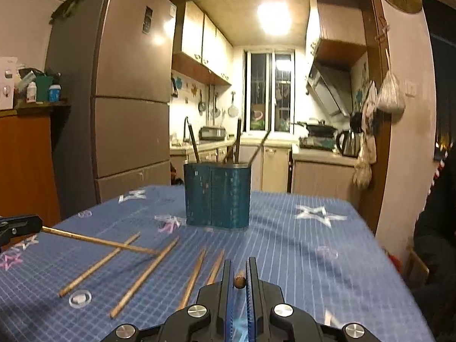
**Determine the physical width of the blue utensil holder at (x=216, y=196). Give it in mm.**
141 mm

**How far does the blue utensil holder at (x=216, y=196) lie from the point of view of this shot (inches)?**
19.2 in

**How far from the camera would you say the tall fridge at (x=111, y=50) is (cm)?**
74.4 cm

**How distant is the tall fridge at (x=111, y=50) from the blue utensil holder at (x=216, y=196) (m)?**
0.864 m

